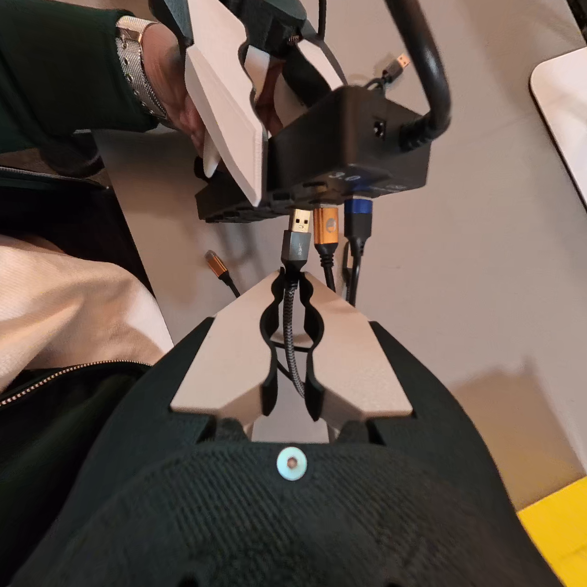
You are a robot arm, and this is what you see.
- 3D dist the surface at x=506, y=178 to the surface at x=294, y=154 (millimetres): 322
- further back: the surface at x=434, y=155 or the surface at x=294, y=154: surface at x=434, y=155
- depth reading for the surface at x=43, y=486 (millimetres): 155
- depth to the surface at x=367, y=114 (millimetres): 68
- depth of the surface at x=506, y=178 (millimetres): 280
